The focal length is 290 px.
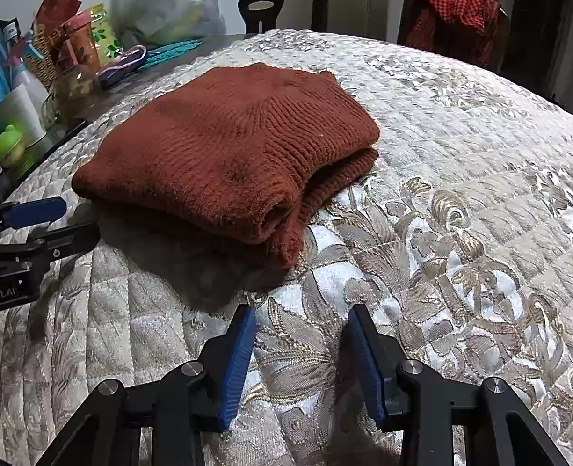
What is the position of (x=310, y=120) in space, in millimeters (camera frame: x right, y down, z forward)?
(14, -67, 162)

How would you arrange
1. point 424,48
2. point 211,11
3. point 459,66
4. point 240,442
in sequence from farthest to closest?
1. point 424,48
2. point 211,11
3. point 459,66
4. point 240,442

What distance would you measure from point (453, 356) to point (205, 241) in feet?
0.46

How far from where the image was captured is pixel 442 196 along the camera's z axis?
0.17m

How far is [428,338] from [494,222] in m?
0.10

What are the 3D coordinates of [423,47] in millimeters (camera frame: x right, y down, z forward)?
(467, -653, 767)

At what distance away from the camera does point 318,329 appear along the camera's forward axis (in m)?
0.12

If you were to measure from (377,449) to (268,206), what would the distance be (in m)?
0.11

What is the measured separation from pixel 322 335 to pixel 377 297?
3.3 cm

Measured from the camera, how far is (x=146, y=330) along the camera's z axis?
12.6 centimetres

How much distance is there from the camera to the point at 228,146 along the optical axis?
0.15m

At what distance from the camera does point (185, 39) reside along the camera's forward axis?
62.8 centimetres

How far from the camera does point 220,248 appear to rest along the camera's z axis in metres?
0.15

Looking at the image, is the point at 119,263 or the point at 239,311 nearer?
the point at 239,311

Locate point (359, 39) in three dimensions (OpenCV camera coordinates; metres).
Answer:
(0.146, -0.405, 0.486)

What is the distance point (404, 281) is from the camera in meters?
0.14

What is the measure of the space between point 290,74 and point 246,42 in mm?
365

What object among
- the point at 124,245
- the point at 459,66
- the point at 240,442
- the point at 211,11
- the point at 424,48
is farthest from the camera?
the point at 424,48

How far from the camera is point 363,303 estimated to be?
130mm

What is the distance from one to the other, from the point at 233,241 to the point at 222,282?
21 millimetres

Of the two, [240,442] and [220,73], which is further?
[220,73]

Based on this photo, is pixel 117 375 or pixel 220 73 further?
pixel 220 73

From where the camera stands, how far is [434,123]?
238mm
